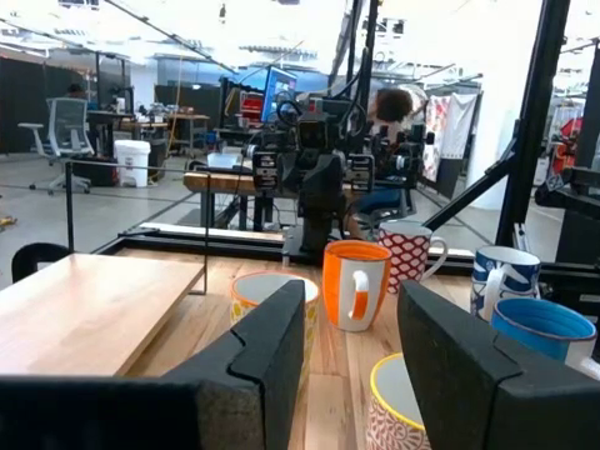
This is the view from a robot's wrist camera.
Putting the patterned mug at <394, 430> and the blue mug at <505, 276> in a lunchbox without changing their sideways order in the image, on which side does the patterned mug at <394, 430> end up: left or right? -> Left
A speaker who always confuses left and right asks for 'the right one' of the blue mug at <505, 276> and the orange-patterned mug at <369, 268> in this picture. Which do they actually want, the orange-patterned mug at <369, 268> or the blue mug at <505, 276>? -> The orange-patterned mug
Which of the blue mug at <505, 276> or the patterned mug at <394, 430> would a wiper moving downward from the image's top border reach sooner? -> The blue mug
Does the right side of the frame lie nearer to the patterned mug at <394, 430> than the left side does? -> Yes
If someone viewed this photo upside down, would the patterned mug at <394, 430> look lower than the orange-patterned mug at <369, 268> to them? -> No
